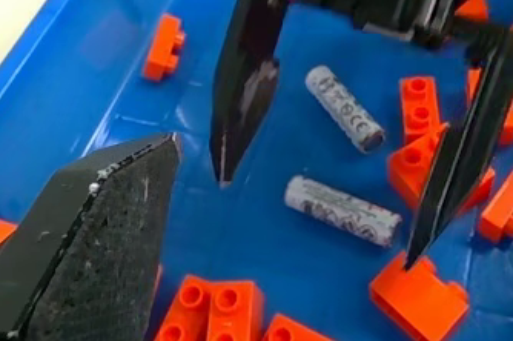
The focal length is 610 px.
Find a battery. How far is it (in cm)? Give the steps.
Pixel: (312, 198)
Endpoints: (286, 187), (395, 233)
Apparent size = √((395 - 286)² + (233 - 187)²) = 118 px
Real size ≈ 4.7 cm
Distance from the camera = focal length × real size / apparent size = 610 × 4.7 / 118 = 24.3 cm
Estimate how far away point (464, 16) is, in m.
0.199
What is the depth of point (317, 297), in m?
0.227
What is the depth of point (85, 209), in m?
0.070
